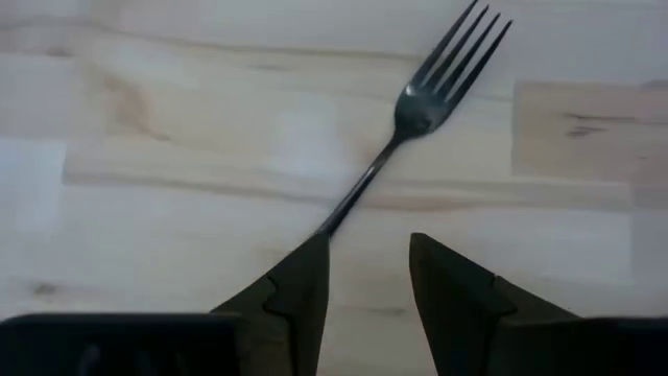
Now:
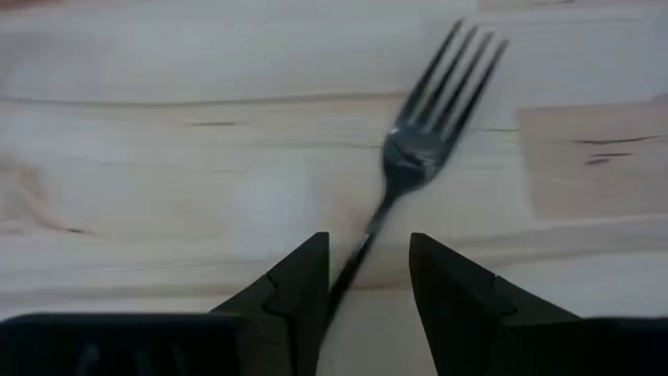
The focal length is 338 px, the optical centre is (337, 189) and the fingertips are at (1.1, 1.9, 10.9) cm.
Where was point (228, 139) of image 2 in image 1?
[275, 81]
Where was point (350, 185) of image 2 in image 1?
[365, 128]
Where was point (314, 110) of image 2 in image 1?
[345, 64]
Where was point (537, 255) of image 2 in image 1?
[510, 202]
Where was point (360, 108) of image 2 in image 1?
[382, 66]
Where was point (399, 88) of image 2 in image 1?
[415, 51]
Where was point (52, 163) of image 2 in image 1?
[145, 83]
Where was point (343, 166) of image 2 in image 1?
[363, 113]
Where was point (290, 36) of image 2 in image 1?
out of view
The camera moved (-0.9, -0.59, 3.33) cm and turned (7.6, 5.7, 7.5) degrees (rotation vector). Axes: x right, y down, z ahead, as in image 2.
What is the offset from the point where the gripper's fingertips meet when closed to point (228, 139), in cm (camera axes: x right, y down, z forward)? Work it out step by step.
Same point in image 1: (275, 81)
Lens distortion: small
Corrected for the turn = (275, 81) rotated by (-7.6, -5.7, -7.5) degrees = (231, 138)
Parallax in x = 231 - 228 = 3 px, too small to triangulate
Depth by eye ~ 12.3 cm
Right of the camera = (x - centre x) * depth / focal length = (228 - 337) * 12.3 / 338 = -4.0 cm
Down from the camera = (y - centre y) * depth / focal length = (139 - 189) * 12.3 / 338 = -1.8 cm
Offset = (right, down, depth) - fingertips = (-4.0, -1.8, 12.3) - (1.1, 1.9, 10.9) = (-5.1, -3.7, 1.4) cm
Is that point where the fingertips would close? no
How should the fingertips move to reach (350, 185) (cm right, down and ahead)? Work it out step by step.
Same point in image 1: (365, 128)
Lens distortion: small
Corrected for the turn = (365, 128) rotated by (-7.6, -5.7, -7.5) degrees = (326, 173)
Parallax in x = 326 - 350 = -24 px
Pixels from centre = 326 - 337 = -11 px
Depth = (focal length * move right - pixels from centre * move ahead) / parallax = (338 * (-0.9) - (-11) * 3.33) / (-24) = (-304.2 - (-36.63)) / (-24) = -267.57 / (-24) = 11.1 cm
Right of the camera = (x - centre x) * depth / focal length = (350 - 337) * 11.1 / 338 = 0.4 cm
Down from the camera = (y - centre y) * depth / focal length = (185 - 189) * 11.1 / 338 = -0.1 cm
Offset = (right, down, depth) - fingertips = (0.4, -0.1, 11.1) - (1.1, 1.9, 10.9) = (-0.7, -2.0, 0.2) cm
Is that point where the fingertips would close? maybe
